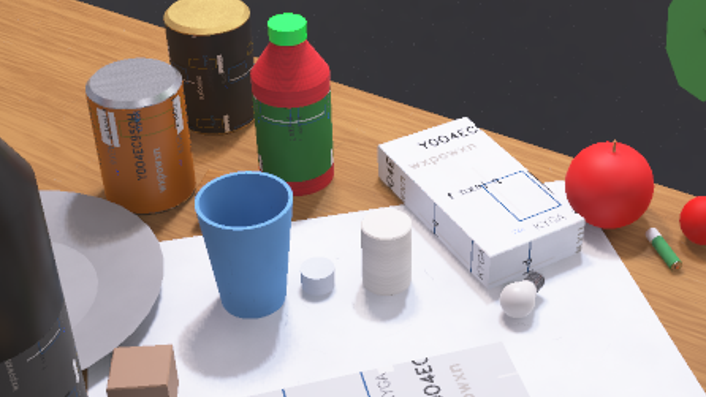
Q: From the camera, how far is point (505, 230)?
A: 83.5 cm
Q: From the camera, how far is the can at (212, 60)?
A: 95.9 cm
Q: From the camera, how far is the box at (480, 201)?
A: 86.5 cm
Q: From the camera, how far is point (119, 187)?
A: 90.2 cm
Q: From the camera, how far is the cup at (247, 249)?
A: 76.5 cm
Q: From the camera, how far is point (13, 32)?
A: 117.4 cm
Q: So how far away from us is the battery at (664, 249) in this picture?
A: 84.8 cm
